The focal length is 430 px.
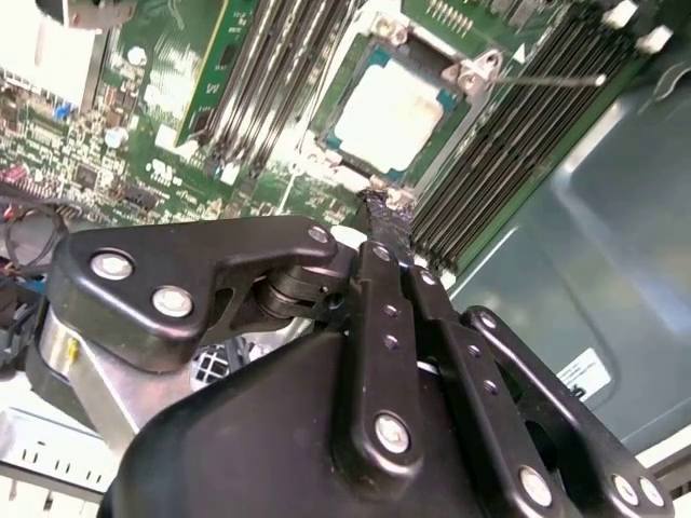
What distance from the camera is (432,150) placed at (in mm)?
223

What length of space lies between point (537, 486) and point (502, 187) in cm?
19.2

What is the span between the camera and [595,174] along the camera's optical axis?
0.669ft

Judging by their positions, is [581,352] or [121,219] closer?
[581,352]

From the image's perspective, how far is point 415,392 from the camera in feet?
0.24

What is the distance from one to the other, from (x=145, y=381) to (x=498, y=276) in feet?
0.67

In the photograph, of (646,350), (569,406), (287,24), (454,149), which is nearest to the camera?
(569,406)

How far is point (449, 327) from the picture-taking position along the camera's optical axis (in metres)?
0.10

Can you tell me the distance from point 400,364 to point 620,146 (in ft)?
0.60

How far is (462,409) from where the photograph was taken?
80 millimetres

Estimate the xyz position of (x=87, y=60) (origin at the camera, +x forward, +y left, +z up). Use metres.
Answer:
(0.200, 0.121, 0.093)

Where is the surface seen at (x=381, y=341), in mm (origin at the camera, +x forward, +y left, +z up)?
(82, -7, -16)

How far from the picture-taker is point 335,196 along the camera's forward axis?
242 mm

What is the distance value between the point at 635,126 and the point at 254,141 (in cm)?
18.2

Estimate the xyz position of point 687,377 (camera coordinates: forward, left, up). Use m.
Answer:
(0.123, -0.100, -0.035)

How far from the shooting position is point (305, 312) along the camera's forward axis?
112 mm

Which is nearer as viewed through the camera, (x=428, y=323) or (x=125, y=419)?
(x=125, y=419)

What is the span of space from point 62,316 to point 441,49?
18.8 centimetres

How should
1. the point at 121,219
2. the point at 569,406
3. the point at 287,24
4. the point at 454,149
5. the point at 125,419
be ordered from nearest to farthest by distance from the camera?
the point at 125,419 → the point at 569,406 → the point at 287,24 → the point at 454,149 → the point at 121,219

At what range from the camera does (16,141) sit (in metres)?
0.23

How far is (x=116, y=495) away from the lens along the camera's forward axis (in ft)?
0.16

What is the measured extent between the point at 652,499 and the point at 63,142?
0.927ft

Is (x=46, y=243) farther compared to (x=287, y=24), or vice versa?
(x=46, y=243)
